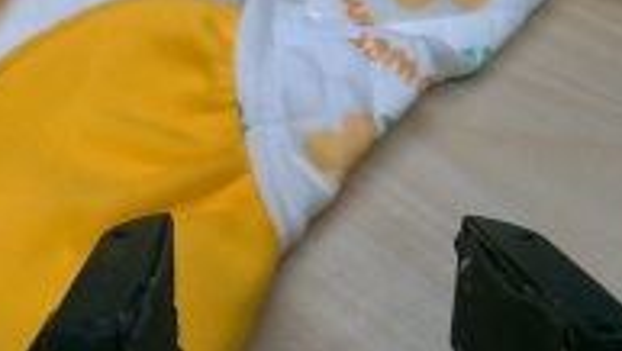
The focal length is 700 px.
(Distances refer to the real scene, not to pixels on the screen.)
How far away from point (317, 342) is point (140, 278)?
0.066 metres

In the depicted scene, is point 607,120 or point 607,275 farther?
point 607,120

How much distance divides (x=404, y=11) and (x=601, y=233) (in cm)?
6.9

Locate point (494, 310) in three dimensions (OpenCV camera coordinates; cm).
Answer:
(2.2, 1.6, 8.4)

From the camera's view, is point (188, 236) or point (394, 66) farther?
point (394, 66)

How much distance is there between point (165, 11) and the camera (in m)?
0.169

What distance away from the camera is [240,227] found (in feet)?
0.465

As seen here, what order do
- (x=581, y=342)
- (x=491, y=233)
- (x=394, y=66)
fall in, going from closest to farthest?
(x=581, y=342), (x=491, y=233), (x=394, y=66)

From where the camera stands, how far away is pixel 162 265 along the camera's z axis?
84mm

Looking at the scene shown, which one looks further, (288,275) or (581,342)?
(288,275)

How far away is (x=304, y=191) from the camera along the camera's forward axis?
5.79 inches

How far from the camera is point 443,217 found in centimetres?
15.3

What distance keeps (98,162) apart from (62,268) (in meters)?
0.026

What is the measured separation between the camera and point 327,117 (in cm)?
15.3

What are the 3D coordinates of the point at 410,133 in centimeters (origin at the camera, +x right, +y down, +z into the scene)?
(2.3, -0.9, 16.6)

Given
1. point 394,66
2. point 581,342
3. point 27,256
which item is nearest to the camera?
point 581,342

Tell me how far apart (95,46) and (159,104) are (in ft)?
0.077

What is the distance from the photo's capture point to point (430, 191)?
0.157 metres

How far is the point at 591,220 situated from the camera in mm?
153

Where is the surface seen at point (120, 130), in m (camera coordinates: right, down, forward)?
(-0.043, -0.010, 0.156)

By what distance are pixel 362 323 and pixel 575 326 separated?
0.072 metres

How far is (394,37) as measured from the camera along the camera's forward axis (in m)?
0.164
